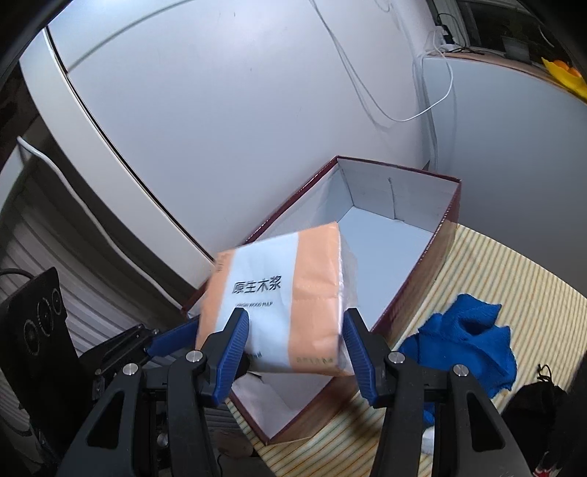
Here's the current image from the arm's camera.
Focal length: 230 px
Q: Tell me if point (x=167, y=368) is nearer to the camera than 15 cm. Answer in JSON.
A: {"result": true}
